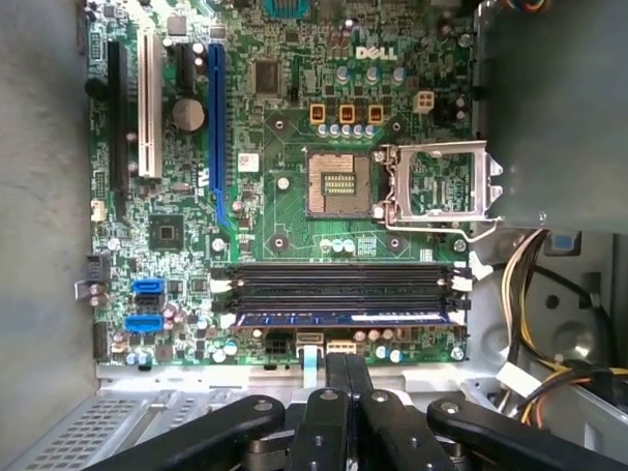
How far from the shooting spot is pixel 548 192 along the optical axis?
196 millimetres

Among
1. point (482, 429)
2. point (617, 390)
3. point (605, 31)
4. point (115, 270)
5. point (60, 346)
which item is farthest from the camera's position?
point (115, 270)

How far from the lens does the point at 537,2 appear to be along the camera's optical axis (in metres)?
0.20

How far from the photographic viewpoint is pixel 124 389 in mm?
274

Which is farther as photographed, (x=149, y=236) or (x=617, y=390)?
(x=149, y=236)

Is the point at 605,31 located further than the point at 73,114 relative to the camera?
No

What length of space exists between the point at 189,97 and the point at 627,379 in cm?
31.9

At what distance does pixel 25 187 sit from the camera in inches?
8.09

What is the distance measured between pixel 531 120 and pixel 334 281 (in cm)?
14.3

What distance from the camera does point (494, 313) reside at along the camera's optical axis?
0.920 ft

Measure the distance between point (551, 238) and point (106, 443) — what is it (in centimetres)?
29.9

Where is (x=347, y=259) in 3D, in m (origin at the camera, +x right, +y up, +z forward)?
(0.021, -0.015, 0.265)

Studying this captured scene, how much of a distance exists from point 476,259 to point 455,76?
121 mm

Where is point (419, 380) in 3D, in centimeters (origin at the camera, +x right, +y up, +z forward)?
(7.2, -9.9, 27.7)

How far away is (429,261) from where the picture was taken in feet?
0.87

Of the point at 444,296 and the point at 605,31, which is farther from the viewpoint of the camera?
the point at 444,296

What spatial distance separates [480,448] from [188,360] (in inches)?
8.36

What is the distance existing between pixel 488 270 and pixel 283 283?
0.14 m

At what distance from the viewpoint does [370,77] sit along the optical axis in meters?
0.25

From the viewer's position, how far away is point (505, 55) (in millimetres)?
239

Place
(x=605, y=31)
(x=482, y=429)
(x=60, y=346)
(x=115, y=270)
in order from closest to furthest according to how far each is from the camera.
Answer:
(x=482, y=429) → (x=605, y=31) → (x=60, y=346) → (x=115, y=270)

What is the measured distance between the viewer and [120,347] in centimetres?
25.9

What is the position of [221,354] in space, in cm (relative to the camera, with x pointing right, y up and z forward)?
(-6.0, -7.7, 26.5)
